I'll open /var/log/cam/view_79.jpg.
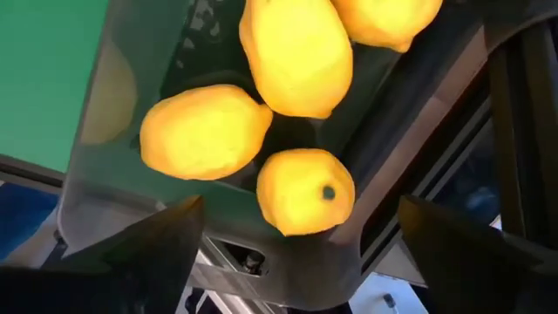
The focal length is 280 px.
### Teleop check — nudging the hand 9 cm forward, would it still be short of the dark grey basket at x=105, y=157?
No

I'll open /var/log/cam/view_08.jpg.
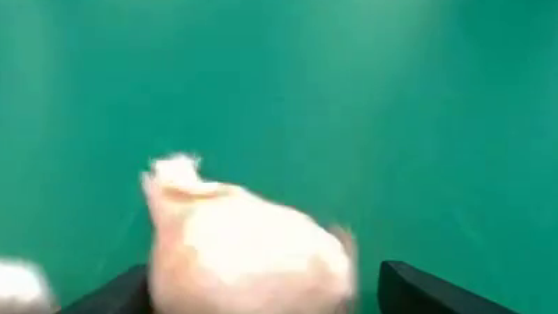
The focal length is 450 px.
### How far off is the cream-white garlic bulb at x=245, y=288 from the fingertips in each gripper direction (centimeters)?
The end effector reaches the cream-white garlic bulb at x=245, y=288 with its fingertips after moving 0.5 cm to the left, 1.1 cm up and 1.9 cm back.

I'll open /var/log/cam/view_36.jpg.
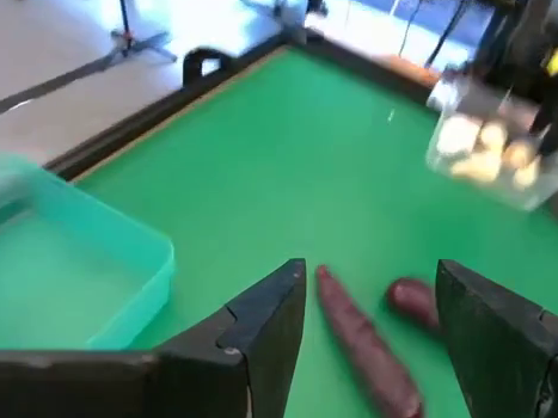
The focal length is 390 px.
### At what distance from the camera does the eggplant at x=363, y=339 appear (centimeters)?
From where the picture was taken, the eggplant at x=363, y=339 is about 32.1 cm away.

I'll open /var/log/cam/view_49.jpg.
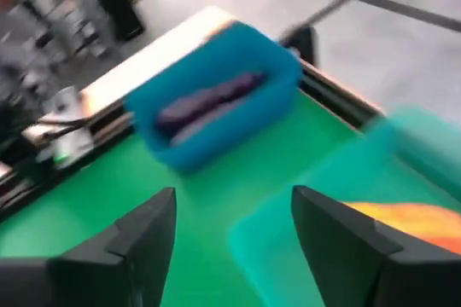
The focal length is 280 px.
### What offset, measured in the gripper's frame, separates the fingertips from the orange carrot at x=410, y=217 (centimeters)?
From the current fingertip position, the orange carrot at x=410, y=217 is reached by moving 15.7 cm to the right, 7.1 cm down and 9.5 cm forward.

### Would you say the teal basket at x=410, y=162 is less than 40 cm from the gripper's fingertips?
Yes

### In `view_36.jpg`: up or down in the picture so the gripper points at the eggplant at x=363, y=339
In the wrist camera image, pointing straight at the eggplant at x=363, y=339 requires the gripper to move down.

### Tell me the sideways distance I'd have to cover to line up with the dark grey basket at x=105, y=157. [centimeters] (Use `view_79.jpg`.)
The sideways correction needed to align the end effector with the dark grey basket at x=105, y=157 is 12.0 cm to the left.

